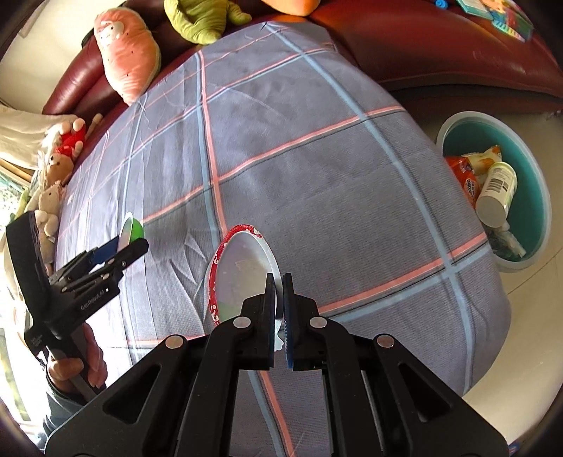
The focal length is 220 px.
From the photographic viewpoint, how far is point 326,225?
16.4 cm

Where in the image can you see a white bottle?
(496, 193)

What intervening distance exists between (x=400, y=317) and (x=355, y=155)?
0.138 metres

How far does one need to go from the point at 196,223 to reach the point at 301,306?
15.6 cm

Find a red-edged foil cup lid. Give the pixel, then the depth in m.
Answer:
(242,277), 0.129 m

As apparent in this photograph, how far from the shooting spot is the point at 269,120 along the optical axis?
217mm

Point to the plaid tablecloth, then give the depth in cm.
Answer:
[316,169], 18.1 cm

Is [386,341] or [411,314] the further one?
[411,314]

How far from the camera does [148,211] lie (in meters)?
0.245

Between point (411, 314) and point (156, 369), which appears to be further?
point (411, 314)

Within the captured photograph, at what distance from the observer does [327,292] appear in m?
0.150

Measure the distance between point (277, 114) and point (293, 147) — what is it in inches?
2.15

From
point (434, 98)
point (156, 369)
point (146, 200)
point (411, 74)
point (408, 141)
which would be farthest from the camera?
point (434, 98)

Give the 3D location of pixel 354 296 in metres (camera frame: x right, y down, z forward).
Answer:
(0.054, 0.050, 0.142)

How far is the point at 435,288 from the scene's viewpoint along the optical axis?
12.2 cm

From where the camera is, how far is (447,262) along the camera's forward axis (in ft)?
0.405

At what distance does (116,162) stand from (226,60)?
29.6cm

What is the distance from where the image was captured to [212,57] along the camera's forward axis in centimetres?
34.2

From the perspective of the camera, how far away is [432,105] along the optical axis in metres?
0.445

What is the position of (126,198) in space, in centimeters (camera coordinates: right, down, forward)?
(-23.9, -4.5, 27.6)
